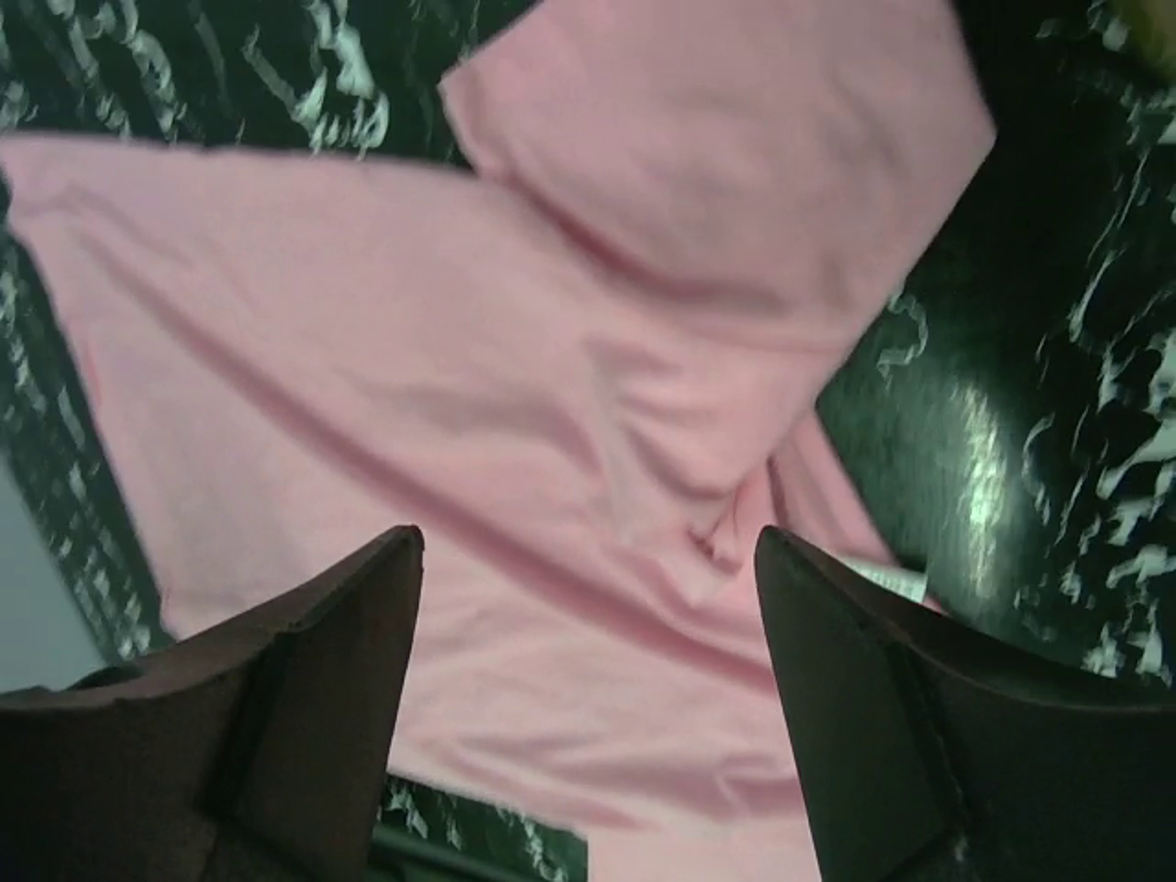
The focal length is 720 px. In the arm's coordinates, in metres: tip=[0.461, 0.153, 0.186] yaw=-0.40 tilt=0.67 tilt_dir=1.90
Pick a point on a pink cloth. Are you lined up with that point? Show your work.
Pink cloth: at (333, 350)
Where the gripper would land if lowered vertically: (789, 352)
Gap right in the image ≈ -0.250 m
Gap up in the image ≈ -0.025 m
Image right, in the arm's axes = (cos(yaw), sin(yaw)) = (cos(-0.40), sin(-0.40)) = (0.921, -0.389)
Image up, in the arm's axes = (-sin(yaw), cos(yaw)) = (0.389, 0.921)
Move = gap right × image right + gap up × image up = -0.250 × (0.921, -0.389) + (-0.025) × (0.389, 0.921) = (-0.240, 0.074) m
Goal = tip + move = (0.461, 0.153) + (-0.240, 0.074) = (0.221, 0.227) m
Distance to move = √((-0.240)² + 0.074²) = 0.251 m
Lined up (within 0.02 m)? 0.251 ≥ 0.02, so no
